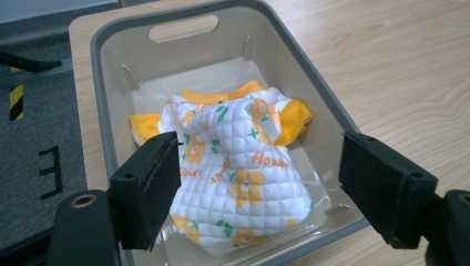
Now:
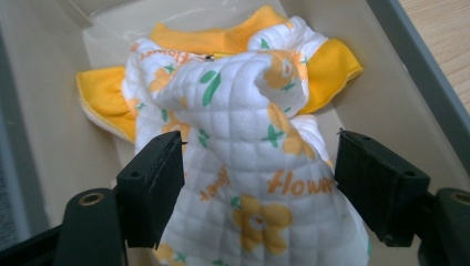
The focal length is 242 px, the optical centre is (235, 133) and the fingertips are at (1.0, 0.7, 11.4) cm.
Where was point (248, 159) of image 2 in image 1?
[241, 146]
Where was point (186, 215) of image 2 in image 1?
[201, 193]
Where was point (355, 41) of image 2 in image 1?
[307, 101]
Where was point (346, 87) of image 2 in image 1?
[305, 129]
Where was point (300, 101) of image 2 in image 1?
[274, 132]
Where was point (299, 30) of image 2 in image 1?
[274, 94]
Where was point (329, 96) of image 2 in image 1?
[295, 134]
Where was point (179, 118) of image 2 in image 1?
[198, 139]
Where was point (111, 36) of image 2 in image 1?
[150, 95]
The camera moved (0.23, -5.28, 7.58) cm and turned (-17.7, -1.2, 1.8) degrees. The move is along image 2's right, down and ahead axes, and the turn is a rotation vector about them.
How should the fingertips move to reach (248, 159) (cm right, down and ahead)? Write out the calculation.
Same point in image 1: (241, 146)
Lens distortion: small
With the camera's turn undone = (241, 146) rotated by (17.7, 1.2, -1.8) degrees = (246, 70)
Parallax in y = 70 - 159 = -89 px
Pixels from centre = 70 - 133 = -63 px
Depth = (focal length · move down - pixels from centre · move ahead) / parallax = (242 · (-5.28) - (-63) · 7.58) / (-89) = (-1277.76 - (-477.54)) / (-89) = -800.22 / (-89) = 9.0 cm
Right of the camera = (x - centre x) · depth / focal length = (248 - 235) · 9.0 / 242 = 0.5 cm
Down from the camera = (y - centre y) · depth / focal length = (159 - 133) · 9.0 / 242 = 1.0 cm
Offset = (right, down, depth) - fingertips = (0.5, 1.0, 9.0) - (1.0, 0.7, 11.4) = (-0.5, 0.3, -2.4) cm
Between the fingers? yes
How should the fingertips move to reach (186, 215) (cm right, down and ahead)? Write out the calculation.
Same point in image 1: (201, 193)
Lens distortion: small
With the camera's turn undone = (201, 193) rotated by (17.7, 1.2, -1.8) degrees = (208, 118)
Parallax in y = 118 - 215 = -97 px
Pixels from centre = 118 - 133 = -15 px
Depth = (focal length · move down - pixels from centre · move ahead) / parallax = (242 · (-5.28) - (-15) · 7.58) / (-97) = (-1277.76 - (-113.7)) / (-97) = -1164.06 / (-97) = 12.0 cm
Right of the camera = (x - centre x) · depth / focal length = (186 - 235) · 12.0 / 242 = -2.4 cm
Down from the camera = (y - centre y) · depth / focal length = (215 - 133) · 12.0 / 242 = 4.1 cm
Offset = (right, down, depth) - fingertips = (-2.4, 4.1, 12.0) - (1.0, 0.7, 11.4) = (-3.4, 3.4, 0.6) cm
Between the fingers? no
